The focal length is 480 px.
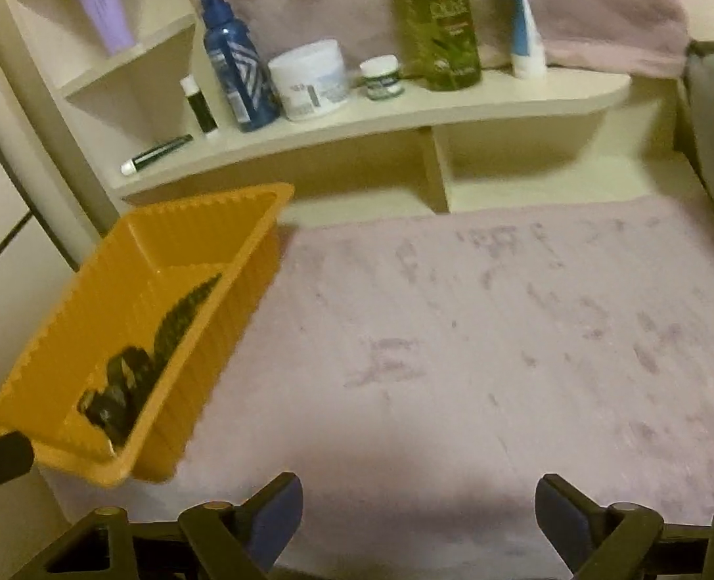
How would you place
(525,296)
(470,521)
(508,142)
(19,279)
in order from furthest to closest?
(19,279), (508,142), (525,296), (470,521)

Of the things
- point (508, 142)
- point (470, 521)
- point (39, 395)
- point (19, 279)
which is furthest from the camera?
point (19, 279)

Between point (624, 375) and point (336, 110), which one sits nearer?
point (624, 375)

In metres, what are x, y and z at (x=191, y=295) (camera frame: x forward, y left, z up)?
(0.422, 0.148, -0.002)

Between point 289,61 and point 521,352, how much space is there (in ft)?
1.035

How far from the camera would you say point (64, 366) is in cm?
40.5

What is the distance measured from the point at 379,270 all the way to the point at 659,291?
0.219 metres

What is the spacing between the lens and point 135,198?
0.521 metres

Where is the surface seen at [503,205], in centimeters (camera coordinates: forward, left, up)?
(43.5, -13.3, 8.0)

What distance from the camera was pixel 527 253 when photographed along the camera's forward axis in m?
0.368

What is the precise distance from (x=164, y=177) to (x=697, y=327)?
1.639ft

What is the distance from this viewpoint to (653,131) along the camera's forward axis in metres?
0.421

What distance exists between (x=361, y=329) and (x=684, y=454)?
235 millimetres

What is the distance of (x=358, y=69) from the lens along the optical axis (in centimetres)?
44.8

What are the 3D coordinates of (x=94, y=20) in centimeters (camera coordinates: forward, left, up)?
(38.7, 26.9, 28.0)

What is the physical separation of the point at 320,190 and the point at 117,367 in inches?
11.78

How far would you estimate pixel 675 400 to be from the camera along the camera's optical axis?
23.8cm

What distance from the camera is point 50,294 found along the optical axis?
0.612m

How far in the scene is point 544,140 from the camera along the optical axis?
1.535 ft

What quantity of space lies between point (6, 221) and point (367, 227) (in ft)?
1.643

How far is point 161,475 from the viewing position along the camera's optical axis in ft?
0.987

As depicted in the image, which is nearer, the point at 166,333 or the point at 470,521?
the point at 470,521

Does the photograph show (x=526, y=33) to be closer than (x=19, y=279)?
Yes
